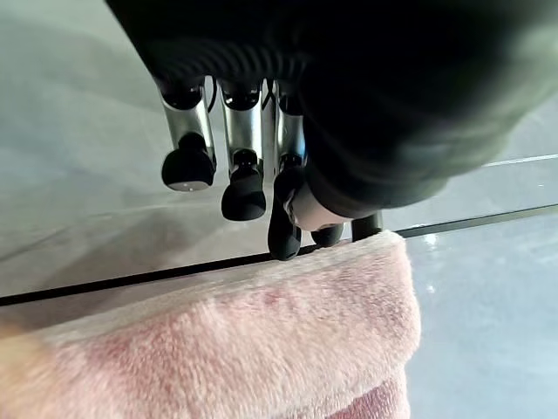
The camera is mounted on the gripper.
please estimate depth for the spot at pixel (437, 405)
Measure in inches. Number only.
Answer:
10
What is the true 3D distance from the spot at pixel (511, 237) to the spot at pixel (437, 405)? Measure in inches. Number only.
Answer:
6
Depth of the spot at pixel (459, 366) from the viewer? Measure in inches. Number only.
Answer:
10
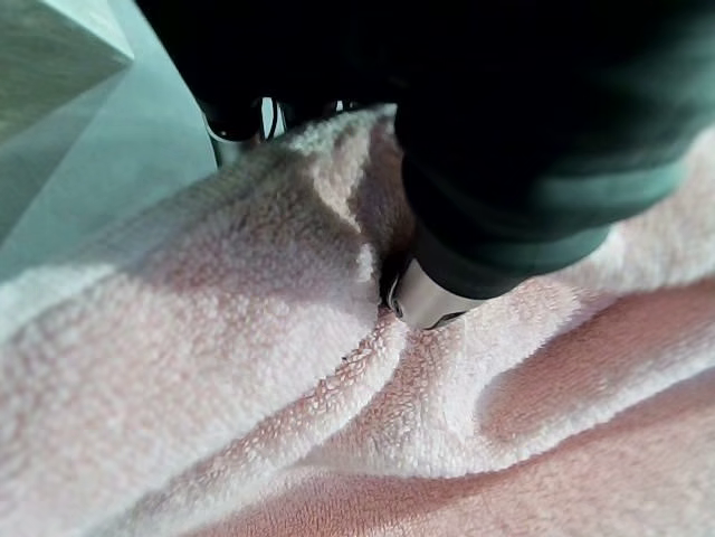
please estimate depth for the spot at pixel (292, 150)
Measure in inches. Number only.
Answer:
4
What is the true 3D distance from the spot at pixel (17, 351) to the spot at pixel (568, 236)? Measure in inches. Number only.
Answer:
5
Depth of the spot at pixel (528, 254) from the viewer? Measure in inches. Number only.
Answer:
3
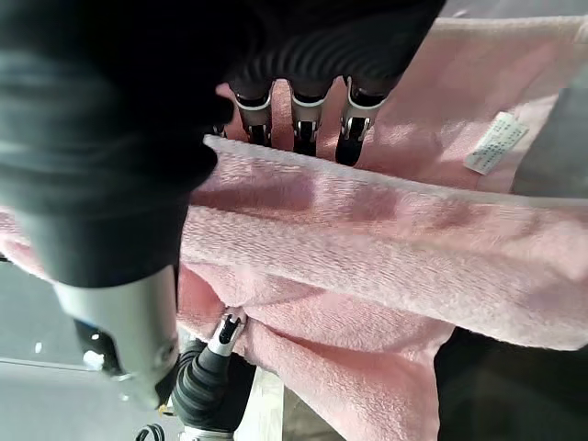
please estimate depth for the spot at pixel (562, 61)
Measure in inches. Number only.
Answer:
6
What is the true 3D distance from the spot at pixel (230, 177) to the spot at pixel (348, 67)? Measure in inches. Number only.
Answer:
3
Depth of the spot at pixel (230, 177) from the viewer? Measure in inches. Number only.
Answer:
5
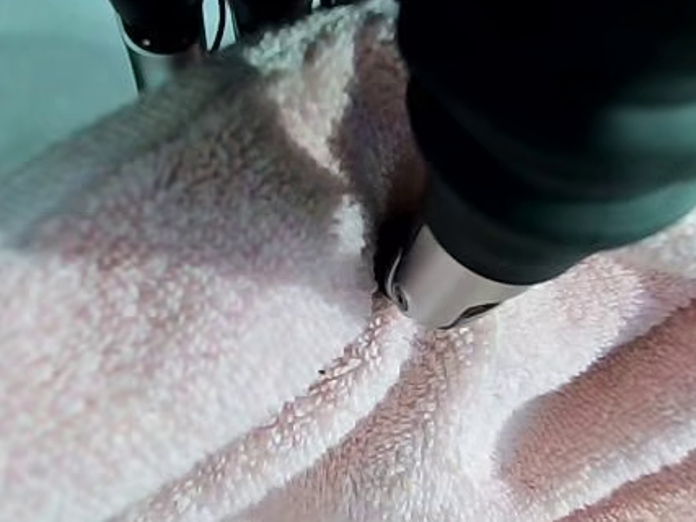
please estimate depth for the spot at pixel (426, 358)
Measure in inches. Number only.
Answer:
4
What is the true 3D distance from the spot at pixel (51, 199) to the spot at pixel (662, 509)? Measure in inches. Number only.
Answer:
5
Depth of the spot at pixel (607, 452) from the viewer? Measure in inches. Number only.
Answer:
4
